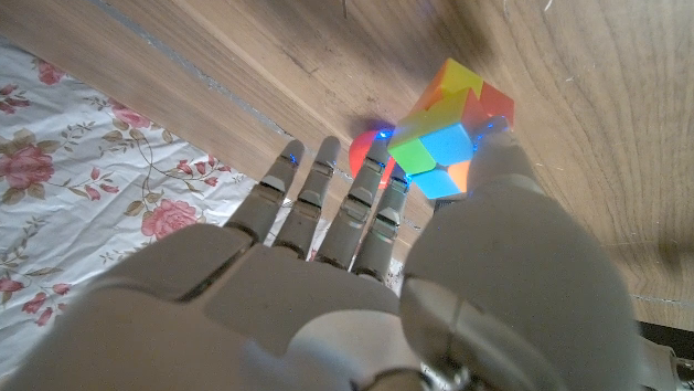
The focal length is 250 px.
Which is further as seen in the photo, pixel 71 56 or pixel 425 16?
pixel 71 56

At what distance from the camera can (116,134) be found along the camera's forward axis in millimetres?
437

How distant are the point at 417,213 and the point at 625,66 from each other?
30.4cm

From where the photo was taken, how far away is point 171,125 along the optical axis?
17.54 inches

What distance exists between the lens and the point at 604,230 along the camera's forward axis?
28.9 centimetres

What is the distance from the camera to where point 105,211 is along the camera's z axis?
1.369 feet

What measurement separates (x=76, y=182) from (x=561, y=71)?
0.621 m

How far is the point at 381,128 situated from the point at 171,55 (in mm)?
238

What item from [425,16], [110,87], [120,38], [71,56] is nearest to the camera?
[425,16]

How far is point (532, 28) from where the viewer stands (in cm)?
14.3

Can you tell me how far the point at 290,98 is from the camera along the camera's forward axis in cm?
27.0

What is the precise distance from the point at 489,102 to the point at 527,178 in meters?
0.063

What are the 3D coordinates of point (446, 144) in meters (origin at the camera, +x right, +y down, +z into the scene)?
(0.048, -0.023, 0.120)

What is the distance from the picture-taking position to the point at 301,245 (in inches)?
4.46

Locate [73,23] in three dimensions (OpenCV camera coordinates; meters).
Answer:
(-0.303, -0.175, 0.283)

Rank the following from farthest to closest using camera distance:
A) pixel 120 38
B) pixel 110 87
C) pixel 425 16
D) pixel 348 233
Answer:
pixel 110 87, pixel 120 38, pixel 425 16, pixel 348 233

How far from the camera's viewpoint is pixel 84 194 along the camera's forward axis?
405 mm

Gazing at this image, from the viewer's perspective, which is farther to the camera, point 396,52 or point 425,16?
point 396,52

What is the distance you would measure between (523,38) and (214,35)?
242 mm

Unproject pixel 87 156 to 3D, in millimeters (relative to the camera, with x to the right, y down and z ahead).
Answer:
(-426, -59, 412)

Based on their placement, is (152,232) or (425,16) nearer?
(425,16)

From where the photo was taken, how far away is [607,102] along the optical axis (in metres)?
0.164

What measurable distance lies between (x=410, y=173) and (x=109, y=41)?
1.213 ft
